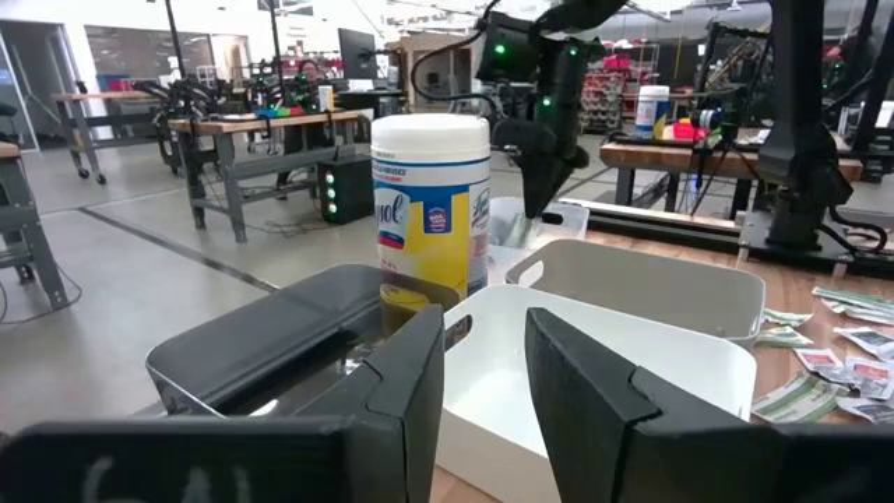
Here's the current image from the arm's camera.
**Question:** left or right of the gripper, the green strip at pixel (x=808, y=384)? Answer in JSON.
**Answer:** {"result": "right"}

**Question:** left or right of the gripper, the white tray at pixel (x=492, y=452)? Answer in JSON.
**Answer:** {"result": "right"}

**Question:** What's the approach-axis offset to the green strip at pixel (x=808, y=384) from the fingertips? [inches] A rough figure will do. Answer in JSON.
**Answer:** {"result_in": 9}

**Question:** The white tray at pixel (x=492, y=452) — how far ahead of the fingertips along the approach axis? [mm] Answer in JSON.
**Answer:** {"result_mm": 112}

